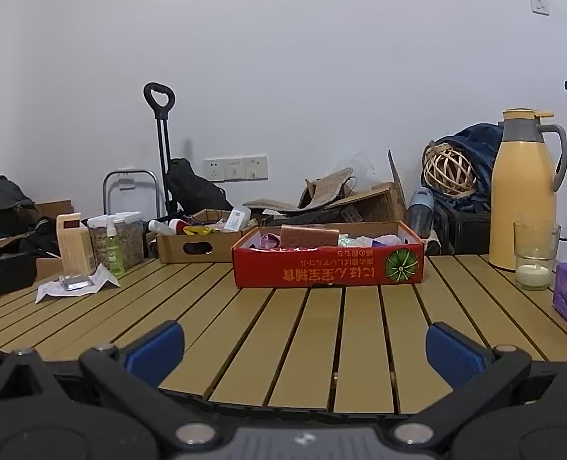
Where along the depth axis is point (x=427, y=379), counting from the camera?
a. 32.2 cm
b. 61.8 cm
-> a
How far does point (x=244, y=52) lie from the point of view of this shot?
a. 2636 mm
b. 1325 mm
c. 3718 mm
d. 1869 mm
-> b
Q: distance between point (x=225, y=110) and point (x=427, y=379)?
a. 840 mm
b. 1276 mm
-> b
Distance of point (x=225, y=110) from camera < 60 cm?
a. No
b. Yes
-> a
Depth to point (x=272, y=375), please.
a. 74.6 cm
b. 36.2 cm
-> b
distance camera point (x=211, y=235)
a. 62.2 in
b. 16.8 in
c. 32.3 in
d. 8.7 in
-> c
